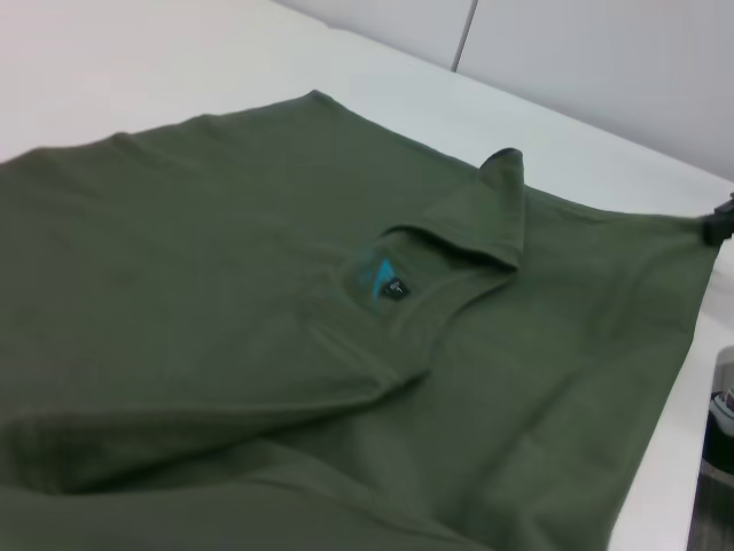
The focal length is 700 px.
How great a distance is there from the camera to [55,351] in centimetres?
32.2

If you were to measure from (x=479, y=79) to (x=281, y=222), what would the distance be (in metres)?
0.548

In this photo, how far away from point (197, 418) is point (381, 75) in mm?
620

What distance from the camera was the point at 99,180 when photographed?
45.5cm

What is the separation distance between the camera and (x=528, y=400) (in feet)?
1.268

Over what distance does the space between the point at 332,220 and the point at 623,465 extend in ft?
0.792

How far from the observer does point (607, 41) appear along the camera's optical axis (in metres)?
0.834

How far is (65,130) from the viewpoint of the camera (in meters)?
0.509

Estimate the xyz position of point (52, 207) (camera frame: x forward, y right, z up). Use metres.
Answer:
(0.416, -0.181, 0.043)

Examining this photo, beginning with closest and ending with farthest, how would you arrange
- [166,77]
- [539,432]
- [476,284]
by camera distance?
[539,432] < [476,284] < [166,77]

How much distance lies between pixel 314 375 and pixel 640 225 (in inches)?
15.21

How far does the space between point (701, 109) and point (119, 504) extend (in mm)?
782

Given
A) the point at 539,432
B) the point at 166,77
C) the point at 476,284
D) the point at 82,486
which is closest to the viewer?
the point at 82,486

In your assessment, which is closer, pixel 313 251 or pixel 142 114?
pixel 313 251

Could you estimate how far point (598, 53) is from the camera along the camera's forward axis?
844 millimetres

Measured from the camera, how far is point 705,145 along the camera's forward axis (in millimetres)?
826

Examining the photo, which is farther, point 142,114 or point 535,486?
point 142,114

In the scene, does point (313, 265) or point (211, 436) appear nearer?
point (211, 436)

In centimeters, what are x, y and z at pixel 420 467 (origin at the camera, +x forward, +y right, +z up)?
(32.7, 2.9, -8.8)

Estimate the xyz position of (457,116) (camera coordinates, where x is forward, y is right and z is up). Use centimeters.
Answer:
(77.0, 10.8, 17.9)

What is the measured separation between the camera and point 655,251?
1.869 ft

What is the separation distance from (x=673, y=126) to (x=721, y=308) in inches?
14.26

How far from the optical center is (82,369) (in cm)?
31.6
